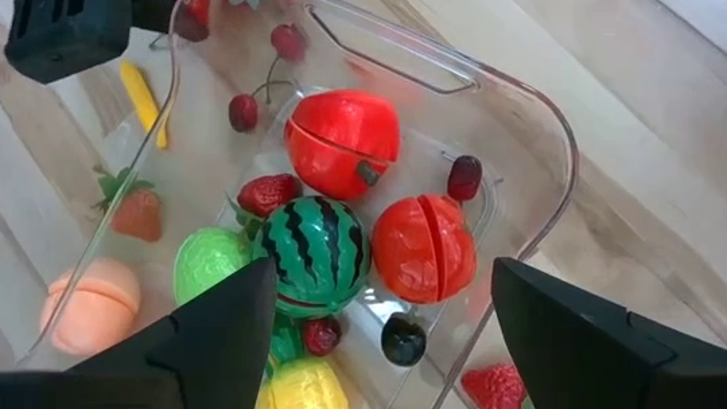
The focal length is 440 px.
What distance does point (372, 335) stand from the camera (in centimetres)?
25.6

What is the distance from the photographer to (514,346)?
9.6cm

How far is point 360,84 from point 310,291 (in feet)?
0.446

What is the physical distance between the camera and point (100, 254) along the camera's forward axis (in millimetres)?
290

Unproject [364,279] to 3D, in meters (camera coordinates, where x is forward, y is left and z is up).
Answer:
(0.217, 0.000, -0.037)

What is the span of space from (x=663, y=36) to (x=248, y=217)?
25.3 centimetres

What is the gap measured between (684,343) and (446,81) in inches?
8.64

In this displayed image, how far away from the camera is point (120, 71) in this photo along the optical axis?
301 mm

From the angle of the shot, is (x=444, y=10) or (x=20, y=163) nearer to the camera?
(x=444, y=10)

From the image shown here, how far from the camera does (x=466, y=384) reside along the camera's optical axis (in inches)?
9.43

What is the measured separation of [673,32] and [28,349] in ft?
1.478

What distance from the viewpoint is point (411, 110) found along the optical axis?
265 millimetres

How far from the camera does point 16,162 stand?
31.0 centimetres

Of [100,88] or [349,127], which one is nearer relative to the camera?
[349,127]

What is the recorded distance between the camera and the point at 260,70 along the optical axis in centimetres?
28.4

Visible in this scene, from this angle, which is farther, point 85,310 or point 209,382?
point 85,310

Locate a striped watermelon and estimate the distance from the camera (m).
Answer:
(313, 253), 0.204 m

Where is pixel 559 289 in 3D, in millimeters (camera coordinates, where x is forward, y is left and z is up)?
(86, -38, -17)
